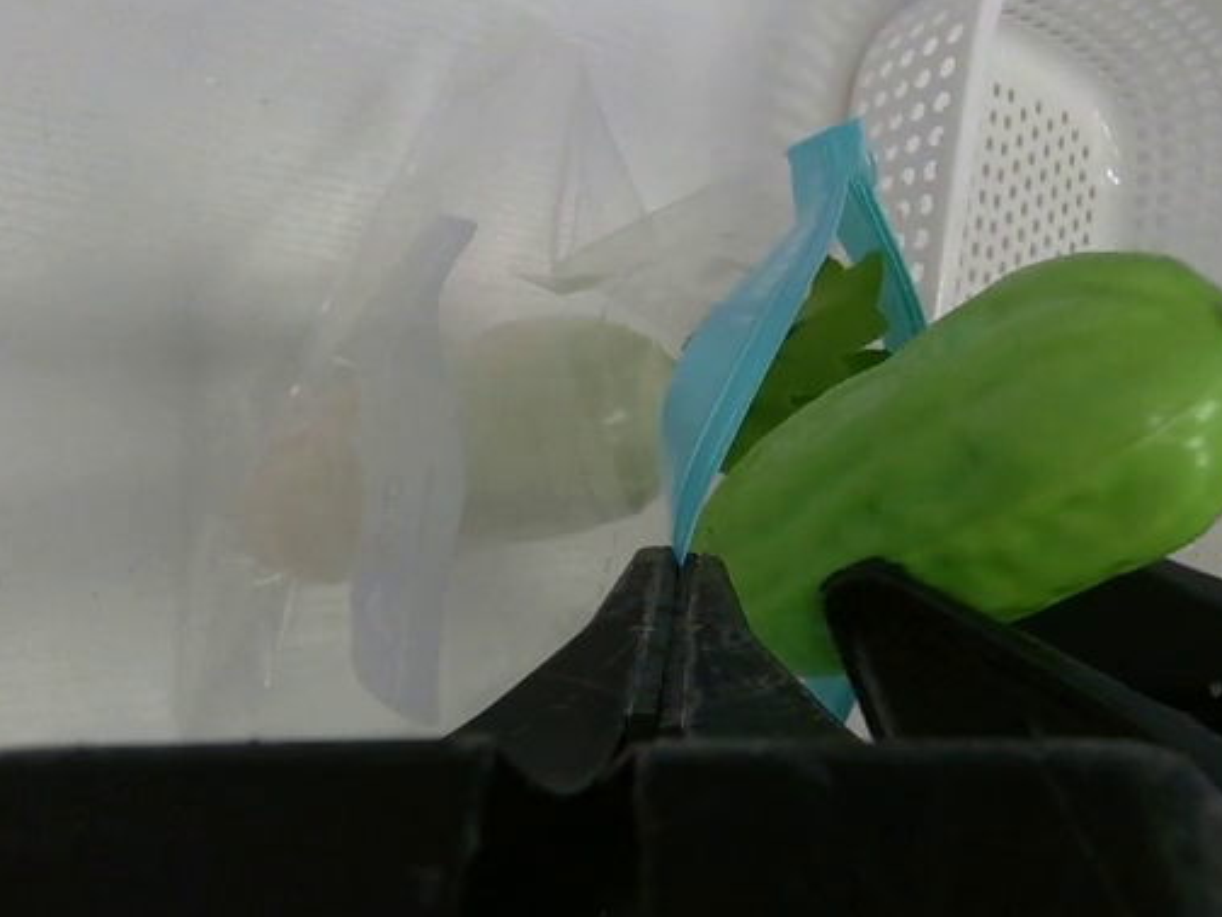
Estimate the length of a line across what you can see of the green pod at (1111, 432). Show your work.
Physical size ≈ 4.6 cm
Edge pixels: (1041, 264), (1164, 557)
Apparent size = √((1164 − 1041)² + (557 − 264)²) = 318 px
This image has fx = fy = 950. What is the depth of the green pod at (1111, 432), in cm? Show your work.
Distance = focal length × physical size / apparent size = 950 × 4.6 / 318 = 13.7 cm
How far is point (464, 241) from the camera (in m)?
0.30
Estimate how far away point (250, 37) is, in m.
0.25
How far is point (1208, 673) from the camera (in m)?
0.18
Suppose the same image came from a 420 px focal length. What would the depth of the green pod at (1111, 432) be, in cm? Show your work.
Distance = focal length × physical size / apparent size = 420 × 4.6 / 318 = 6.1 cm
